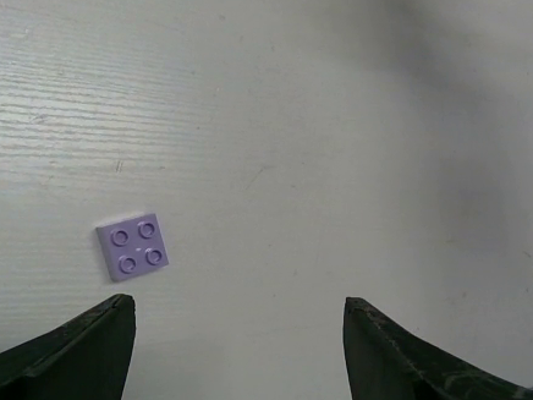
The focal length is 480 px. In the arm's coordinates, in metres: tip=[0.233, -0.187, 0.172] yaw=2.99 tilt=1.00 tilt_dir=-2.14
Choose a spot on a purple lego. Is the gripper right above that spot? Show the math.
Purple lego: at (133, 248)
Where the gripper would land: (106, 281)
Gap right in the image ≈ 0.011 m
Gap up in the image ≈ 0.019 m
Image right, in the arm's axes = (cos(yaw), sin(yaw)) = (cos(2.99), sin(2.99)) = (-0.989, 0.151)
Image up, in the arm's axes = (-sin(yaw), cos(yaw)) = (-0.151, -0.989)
Move = gap right * image right + gap up * image up = 0.011 * (-0.989, 0.151) + 0.019 * (-0.151, -0.989) = (-0.014, -0.017) m
Goal = tip + move = (0.233, -0.187) + (-0.014, -0.017) = (0.219, -0.204) m
Distance to move = sqrt((-0.014)^2 + (-0.017)^2) = 0.022 m
Lined up (within 0.02 m)? 0.022 >= 0.02, so no
